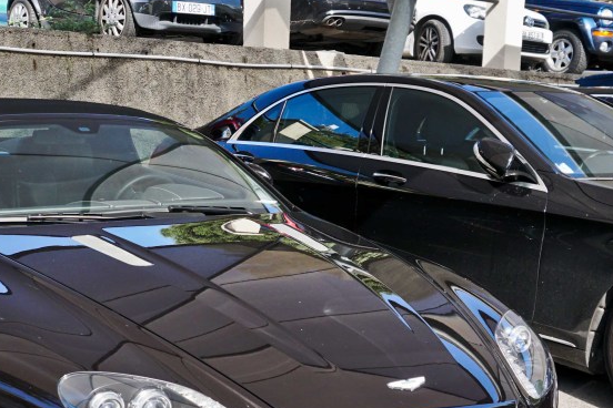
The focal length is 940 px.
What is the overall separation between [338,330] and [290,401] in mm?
458

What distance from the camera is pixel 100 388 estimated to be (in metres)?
2.26

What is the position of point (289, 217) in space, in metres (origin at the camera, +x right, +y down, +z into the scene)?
(-0.07, 0.06, 3.89)

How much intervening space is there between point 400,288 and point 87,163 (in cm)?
136

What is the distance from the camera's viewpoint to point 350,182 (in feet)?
18.4

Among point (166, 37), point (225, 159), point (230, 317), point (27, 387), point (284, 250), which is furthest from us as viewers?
point (166, 37)

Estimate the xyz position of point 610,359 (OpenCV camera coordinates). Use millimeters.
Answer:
(1422, 741, 4531)

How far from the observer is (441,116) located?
17.6 ft

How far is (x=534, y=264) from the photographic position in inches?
188

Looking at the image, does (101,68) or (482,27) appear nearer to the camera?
(101,68)

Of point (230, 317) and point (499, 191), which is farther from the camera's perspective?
point (499, 191)

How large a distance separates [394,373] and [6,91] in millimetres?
5548

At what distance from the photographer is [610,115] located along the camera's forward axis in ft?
18.6

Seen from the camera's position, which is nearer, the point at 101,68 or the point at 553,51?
the point at 101,68

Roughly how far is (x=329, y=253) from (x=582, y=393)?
204 cm

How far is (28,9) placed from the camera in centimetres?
1029

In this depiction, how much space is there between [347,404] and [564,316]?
2536 mm

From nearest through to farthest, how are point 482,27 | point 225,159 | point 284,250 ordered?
1. point 284,250
2. point 225,159
3. point 482,27

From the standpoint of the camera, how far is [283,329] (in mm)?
2711

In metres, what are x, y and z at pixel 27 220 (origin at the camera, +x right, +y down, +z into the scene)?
(-1.00, 0.06, 3.29)

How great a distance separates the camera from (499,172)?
4.92 meters

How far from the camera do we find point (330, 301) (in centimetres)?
298

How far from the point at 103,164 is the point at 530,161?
2275mm
